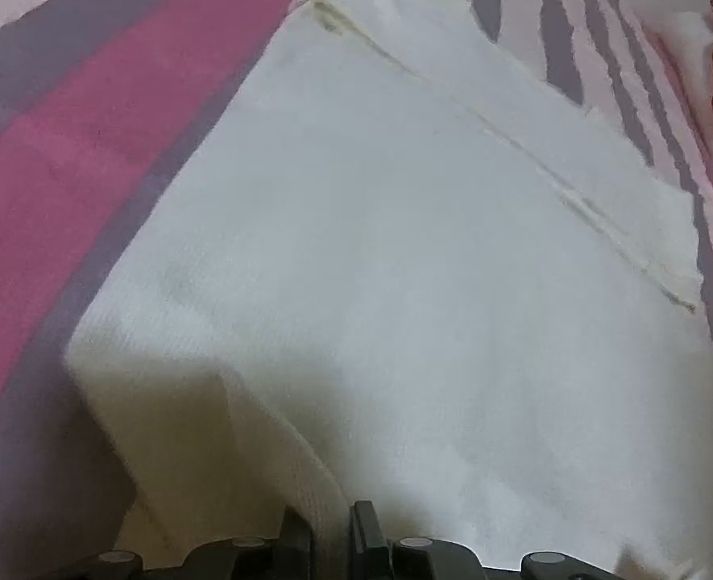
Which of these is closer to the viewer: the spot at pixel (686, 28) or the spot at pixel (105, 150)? The spot at pixel (105, 150)
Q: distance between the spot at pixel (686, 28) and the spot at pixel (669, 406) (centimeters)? 105.7 centimeters
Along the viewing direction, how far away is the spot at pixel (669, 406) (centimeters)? 34.6 centimeters
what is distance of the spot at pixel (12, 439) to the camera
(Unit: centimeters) 14.8 centimeters
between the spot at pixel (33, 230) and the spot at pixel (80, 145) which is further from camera The spot at pixel (80, 145)
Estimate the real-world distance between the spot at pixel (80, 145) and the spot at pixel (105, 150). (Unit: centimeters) 1.0 centimeters
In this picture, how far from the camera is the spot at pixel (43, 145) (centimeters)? 20.2 centimeters
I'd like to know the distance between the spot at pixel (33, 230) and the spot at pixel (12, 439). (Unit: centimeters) 7.3 centimeters
